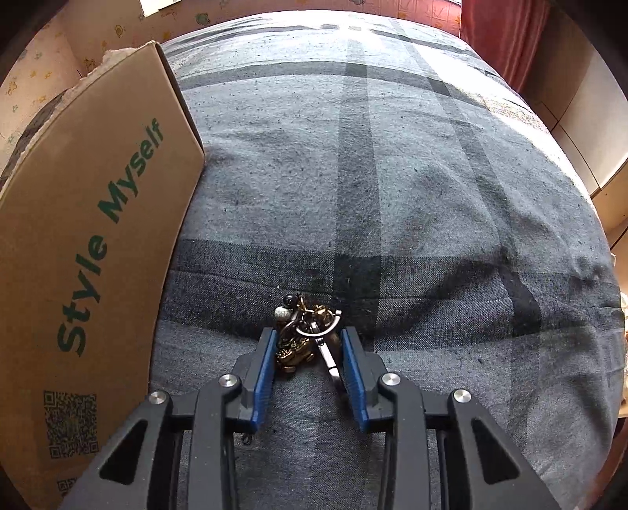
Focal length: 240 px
Input: Hey, which is nearer the camera, point (243, 371) or the grey plaid bedspread near (393, 177)?
Output: point (243, 371)
Input: Need depth of point (431, 206) from the camera. Give it in mm. Digits only.
Output: 143
Input: How far are the grey plaid bedspread near (393, 177) and the keychain near (304, 334) from each other in mm? Digits only.
Output: 121
Input: Next, the distance between point (322, 294) and point (243, 371). Give it in mm. Digits only.
Output: 61
Input: How much is the distance from point (110, 273) to point (225, 357) in mm? Digits only.
Output: 74
Input: What's the depth to the keychain near (304, 334) in mm? Digits only.
Output: 113
Input: Based on this photo, what's the distance between point (168, 106) and point (431, 206) in mm? Digits only.
Output: 183
